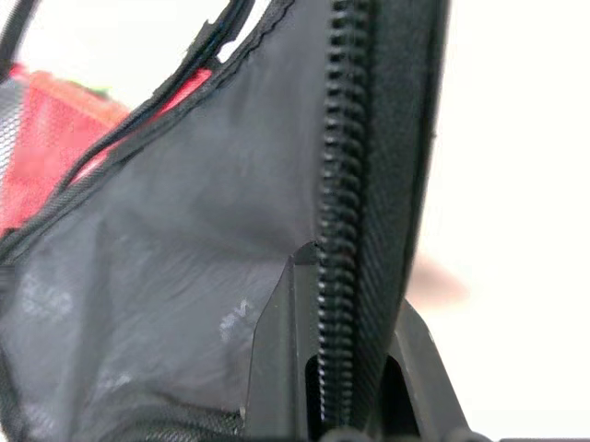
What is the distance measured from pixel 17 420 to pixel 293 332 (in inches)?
6.55

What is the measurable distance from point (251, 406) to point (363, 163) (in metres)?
0.043

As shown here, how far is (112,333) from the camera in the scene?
0.480ft

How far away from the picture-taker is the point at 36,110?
7.63 inches

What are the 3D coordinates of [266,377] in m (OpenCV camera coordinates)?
(-0.004, 0.026, 0.061)

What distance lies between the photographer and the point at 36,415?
6.15 inches

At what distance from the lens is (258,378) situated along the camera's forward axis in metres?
0.061

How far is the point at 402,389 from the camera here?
0.061 meters

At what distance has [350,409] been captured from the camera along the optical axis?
63mm

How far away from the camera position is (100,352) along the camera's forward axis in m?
0.148

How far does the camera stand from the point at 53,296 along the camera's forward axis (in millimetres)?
158

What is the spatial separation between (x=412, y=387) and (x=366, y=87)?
0.049 m

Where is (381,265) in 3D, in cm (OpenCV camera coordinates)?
(1.5, 0.7, 6.1)

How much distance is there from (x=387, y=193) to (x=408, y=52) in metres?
0.021

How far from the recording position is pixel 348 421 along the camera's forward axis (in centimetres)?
6.3

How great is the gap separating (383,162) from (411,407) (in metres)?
0.039

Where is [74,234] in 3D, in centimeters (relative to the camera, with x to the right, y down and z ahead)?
(-9.3, 0.6, 15.6)

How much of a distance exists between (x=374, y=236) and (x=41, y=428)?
0.176m
